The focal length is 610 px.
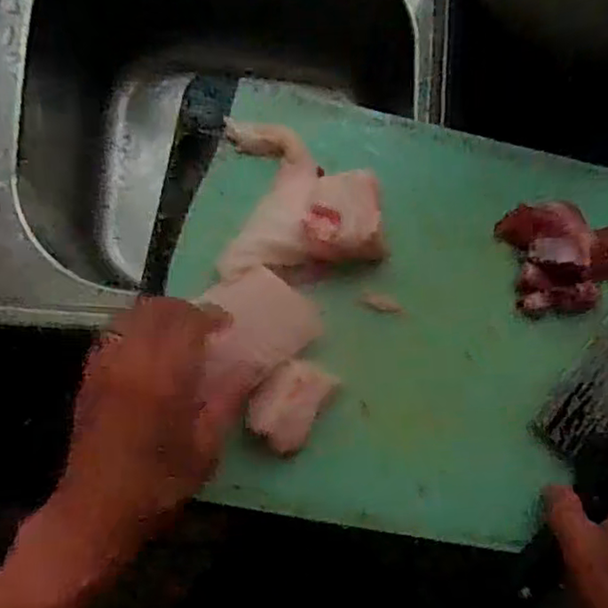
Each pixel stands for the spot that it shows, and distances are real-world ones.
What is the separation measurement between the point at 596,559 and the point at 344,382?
7.75 inches

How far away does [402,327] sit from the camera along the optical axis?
437 millimetres

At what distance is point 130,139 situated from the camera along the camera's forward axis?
0.65 m

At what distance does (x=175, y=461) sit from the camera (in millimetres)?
322

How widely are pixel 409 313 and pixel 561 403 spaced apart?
129 mm

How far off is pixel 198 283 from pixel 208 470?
13.4 cm

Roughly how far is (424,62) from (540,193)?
154 mm

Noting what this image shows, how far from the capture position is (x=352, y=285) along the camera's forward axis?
0.43 meters

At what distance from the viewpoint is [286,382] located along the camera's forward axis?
407 mm

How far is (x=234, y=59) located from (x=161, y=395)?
447 mm

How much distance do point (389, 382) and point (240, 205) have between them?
0.539ft

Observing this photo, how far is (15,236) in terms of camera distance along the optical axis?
0.47 metres

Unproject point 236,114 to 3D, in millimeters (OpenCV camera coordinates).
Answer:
(-47, -134, 450)

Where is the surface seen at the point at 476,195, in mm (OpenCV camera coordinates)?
(129, -80, 449)

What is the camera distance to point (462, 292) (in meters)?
0.44

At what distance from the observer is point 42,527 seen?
0.31 meters

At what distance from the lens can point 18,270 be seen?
0.48m

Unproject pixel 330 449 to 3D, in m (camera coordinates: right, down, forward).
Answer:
(0.020, 0.105, 0.426)
